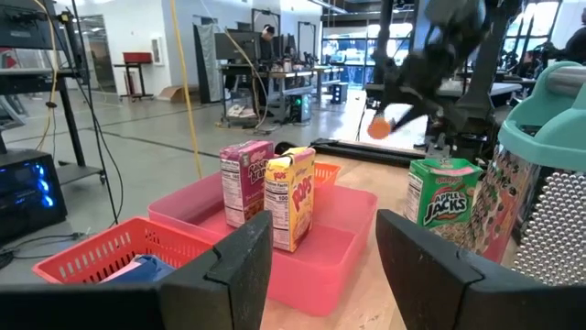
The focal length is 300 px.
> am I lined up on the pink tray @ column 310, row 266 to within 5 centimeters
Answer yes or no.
No.
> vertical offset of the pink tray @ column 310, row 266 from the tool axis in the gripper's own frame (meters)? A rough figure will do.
The gripper should go 0.11 meters down.
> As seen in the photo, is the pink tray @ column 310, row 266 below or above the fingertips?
The pink tray @ column 310, row 266 appears below the fingertips in the photo.
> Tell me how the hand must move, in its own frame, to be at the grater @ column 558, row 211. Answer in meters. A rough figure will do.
You'd move 0.17 meters to the right, 0.04 meters down and 0.09 meters forward.
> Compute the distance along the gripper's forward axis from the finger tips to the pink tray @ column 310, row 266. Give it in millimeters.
119 millimeters or so.
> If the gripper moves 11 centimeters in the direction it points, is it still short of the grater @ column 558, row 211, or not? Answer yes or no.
No.
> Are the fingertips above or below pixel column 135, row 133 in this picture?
The fingertips appear below pixel column 135, row 133 in the picture.
